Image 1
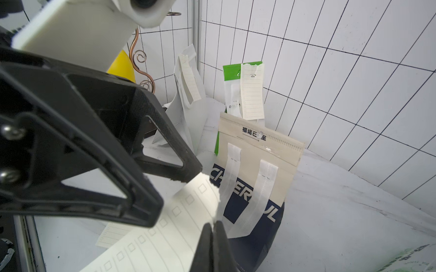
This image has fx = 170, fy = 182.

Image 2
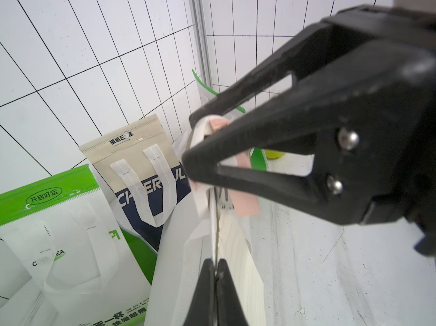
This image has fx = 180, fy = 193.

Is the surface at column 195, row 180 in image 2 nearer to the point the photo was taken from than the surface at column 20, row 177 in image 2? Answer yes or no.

yes

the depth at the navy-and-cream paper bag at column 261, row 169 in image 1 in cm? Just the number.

23.3

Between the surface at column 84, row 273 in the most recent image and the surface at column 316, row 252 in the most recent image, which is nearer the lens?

surface at column 84, row 273 in the most recent image

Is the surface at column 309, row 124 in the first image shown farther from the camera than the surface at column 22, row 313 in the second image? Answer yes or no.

yes

